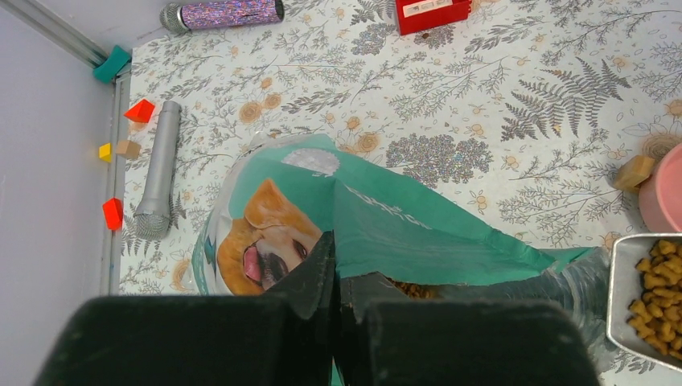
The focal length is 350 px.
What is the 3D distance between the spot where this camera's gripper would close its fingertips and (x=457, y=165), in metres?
0.325

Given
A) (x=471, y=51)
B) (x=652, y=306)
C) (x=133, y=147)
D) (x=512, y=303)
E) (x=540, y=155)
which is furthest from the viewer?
(x=133, y=147)

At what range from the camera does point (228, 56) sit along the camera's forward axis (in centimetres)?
60.3

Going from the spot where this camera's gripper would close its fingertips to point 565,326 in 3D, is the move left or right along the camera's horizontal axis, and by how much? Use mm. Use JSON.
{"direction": "right", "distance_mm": 23}

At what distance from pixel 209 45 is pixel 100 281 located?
44.9cm

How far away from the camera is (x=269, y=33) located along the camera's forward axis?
593 mm

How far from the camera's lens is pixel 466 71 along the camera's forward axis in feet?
1.537

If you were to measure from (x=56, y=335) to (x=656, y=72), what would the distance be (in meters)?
0.872

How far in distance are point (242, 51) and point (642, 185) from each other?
0.590m

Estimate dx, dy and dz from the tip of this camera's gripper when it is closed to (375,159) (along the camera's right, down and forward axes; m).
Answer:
(0.046, -0.069, 0.317)

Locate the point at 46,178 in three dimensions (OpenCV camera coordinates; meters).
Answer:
(-0.477, -0.029, 0.550)

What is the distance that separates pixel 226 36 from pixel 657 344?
2.242 ft

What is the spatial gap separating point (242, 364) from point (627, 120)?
1.662 feet

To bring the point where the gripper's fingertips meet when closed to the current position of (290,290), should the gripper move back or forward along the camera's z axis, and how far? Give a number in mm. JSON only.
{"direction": "back", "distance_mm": 66}

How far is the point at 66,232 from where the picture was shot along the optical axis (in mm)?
558

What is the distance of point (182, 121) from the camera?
58.7 cm

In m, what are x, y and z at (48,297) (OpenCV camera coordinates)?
(-0.438, 0.149, 0.509)

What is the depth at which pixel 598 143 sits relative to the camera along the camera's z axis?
1.296 ft

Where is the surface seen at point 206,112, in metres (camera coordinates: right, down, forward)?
(-0.229, -0.141, 0.578)

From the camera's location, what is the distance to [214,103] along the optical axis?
579mm

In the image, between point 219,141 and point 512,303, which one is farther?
point 219,141

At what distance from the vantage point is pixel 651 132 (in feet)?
1.257

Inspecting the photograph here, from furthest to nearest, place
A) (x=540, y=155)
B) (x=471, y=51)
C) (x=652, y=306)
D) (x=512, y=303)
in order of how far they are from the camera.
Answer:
(x=471, y=51)
(x=540, y=155)
(x=652, y=306)
(x=512, y=303)

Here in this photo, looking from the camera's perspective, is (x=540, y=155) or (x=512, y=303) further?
(x=540, y=155)

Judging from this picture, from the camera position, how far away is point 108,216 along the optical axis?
1.883 ft

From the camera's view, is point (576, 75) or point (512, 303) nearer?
point (512, 303)

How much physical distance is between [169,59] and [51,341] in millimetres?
502
